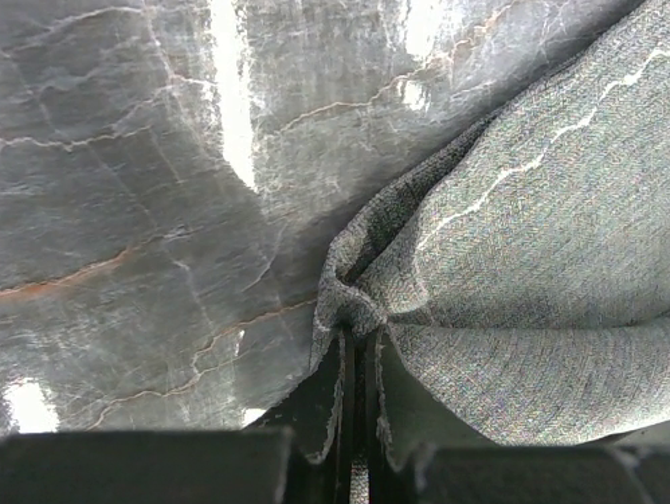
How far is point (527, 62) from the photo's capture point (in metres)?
0.138

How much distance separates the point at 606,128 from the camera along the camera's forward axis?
16.4 cm

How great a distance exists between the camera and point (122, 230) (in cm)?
11.0

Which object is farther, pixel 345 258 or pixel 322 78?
pixel 345 258

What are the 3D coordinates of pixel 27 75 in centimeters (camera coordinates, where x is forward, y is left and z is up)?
(9.0, 5.1, 2.9)

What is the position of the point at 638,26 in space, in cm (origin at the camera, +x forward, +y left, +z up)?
(14.6, -8.6, 6.4)

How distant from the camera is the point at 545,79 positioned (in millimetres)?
142

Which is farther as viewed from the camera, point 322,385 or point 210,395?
point 210,395

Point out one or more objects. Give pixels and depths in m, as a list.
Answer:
- napkin (576, 256): 0.191 m

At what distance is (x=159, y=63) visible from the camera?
0.098 metres

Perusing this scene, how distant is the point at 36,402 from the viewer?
0.120 metres

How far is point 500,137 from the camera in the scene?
0.469ft

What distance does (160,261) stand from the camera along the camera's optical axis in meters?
0.117

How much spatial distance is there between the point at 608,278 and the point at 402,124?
0.130 m

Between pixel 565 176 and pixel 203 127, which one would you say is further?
pixel 565 176

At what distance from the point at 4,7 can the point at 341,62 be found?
0.060 m

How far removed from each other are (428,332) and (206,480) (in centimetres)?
13.5

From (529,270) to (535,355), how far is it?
29 mm
